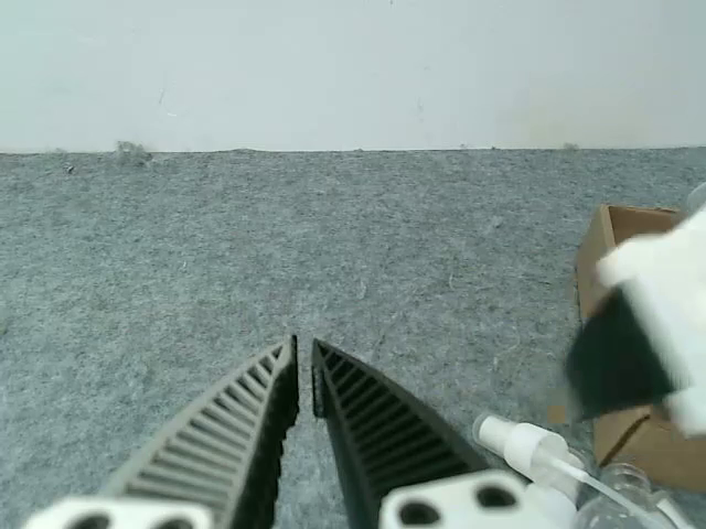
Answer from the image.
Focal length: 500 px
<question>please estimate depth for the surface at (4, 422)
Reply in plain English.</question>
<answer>The surface at (4, 422) has a depth from the camera of 24.4 centimetres.</answer>
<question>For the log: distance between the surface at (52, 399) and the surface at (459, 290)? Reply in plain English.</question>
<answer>The segment joining the surface at (52, 399) and the surface at (459, 290) has a length of 22.7 centimetres.</answer>
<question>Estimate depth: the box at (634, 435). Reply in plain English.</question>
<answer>The box at (634, 435) appears at a camera distance of 19.9 centimetres.</answer>
